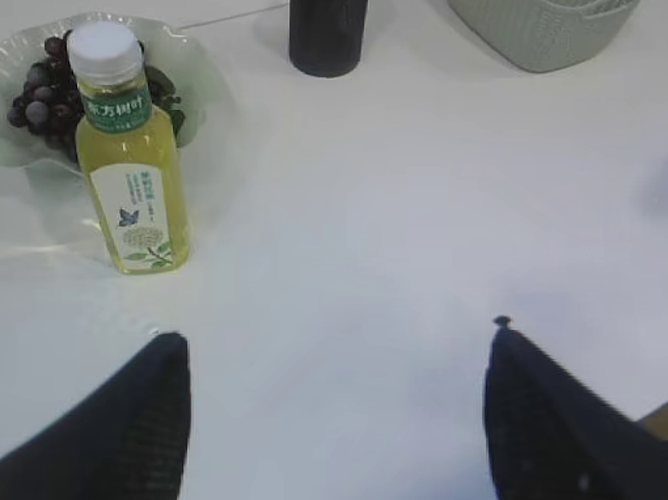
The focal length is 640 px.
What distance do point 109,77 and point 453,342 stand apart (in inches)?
12.16

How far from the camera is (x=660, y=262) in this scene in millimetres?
560

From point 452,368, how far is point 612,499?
1.383 feet

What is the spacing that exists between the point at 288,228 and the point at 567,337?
240 mm

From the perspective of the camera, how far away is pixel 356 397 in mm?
468

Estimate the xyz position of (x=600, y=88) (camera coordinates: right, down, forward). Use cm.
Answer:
(28.9, -17.6, 69.7)

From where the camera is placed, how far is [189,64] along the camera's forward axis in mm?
615

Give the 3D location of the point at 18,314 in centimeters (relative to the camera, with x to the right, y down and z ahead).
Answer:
(-23.6, 4.8, 48.8)

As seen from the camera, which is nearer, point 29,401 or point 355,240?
point 29,401

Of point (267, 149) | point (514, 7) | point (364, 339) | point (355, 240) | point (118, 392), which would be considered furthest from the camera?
point (514, 7)

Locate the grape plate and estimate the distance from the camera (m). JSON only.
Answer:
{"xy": [204, 68], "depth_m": 0.605}

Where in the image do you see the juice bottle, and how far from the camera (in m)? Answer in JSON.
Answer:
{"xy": [132, 153], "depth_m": 0.412}

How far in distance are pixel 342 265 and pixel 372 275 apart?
2.6 cm

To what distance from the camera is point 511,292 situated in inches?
20.87

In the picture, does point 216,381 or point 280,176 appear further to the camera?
point 280,176

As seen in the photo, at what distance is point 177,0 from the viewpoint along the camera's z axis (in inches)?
29.06

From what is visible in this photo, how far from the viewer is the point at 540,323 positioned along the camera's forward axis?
1.689 ft

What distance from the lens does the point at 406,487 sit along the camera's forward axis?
43.5 cm

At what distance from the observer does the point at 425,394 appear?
474 mm
